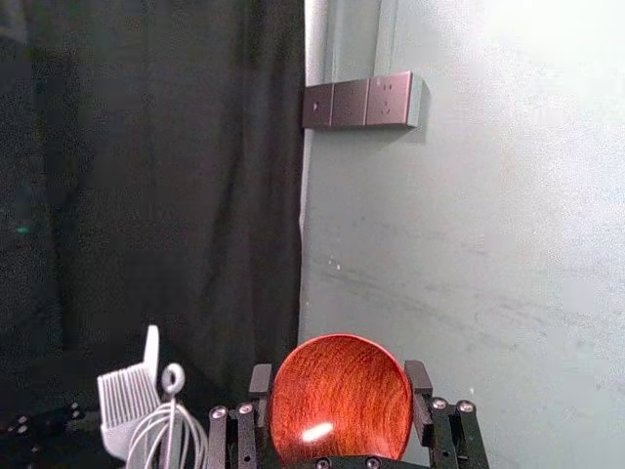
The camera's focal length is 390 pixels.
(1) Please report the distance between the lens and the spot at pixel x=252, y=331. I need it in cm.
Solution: ~93.1 cm
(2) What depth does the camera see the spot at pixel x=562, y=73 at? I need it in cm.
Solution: ~52.5 cm
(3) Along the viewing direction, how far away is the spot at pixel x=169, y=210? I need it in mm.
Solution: ~780 mm
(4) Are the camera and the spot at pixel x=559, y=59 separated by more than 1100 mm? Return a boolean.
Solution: false
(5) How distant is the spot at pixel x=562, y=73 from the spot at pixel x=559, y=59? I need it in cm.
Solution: ~2.1 cm
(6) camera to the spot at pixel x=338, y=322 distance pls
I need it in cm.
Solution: ~85.9 cm
